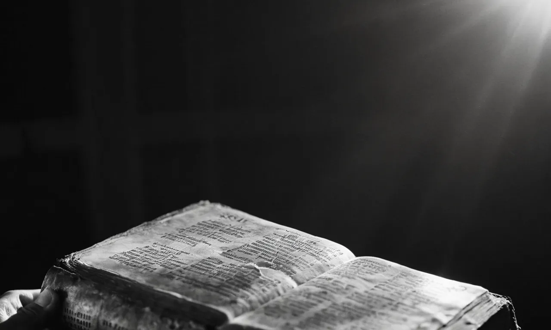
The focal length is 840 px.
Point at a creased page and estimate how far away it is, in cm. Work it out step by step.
Position in the image: (216, 257)
Edge pixels: (72, 255), (352, 257)
Size in the image = sqrt((352 - 72)^2 + (257 - 255)^2) = 280 px
Physical size: about 23.5 cm
Depth = focal length * physical size / size in the image = 840 * 23.5 / 280 = 70.5 cm
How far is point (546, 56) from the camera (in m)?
0.858
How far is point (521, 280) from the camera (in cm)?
92.9
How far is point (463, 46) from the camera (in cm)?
91.6
